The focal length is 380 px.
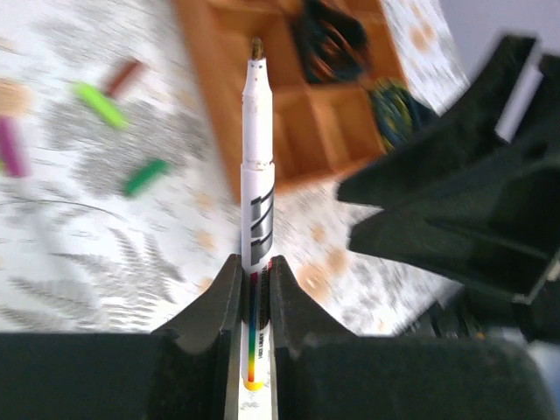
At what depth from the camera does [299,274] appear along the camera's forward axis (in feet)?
1.258

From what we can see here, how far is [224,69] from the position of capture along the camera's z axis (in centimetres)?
31.8

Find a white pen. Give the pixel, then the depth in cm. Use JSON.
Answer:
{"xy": [258, 166], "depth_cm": 10.6}

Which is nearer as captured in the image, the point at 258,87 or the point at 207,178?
the point at 258,87

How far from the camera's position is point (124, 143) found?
304 millimetres

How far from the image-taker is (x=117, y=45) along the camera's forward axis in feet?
1.032

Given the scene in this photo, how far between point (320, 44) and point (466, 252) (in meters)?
0.282

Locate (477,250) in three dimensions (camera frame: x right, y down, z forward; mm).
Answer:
(90, 19, 175)

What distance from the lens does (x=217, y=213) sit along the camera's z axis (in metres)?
0.341

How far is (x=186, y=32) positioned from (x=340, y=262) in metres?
0.281

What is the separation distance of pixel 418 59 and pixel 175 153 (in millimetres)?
440

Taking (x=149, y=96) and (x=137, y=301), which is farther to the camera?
(x=149, y=96)

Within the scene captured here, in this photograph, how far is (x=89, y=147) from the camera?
0.941 ft

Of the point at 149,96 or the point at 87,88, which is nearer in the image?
the point at 87,88

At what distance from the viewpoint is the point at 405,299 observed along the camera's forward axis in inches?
18.57

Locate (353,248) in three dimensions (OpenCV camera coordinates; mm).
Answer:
(33, 18, 175)

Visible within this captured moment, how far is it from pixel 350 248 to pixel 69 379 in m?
0.154

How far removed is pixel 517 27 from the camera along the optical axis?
25.20 inches
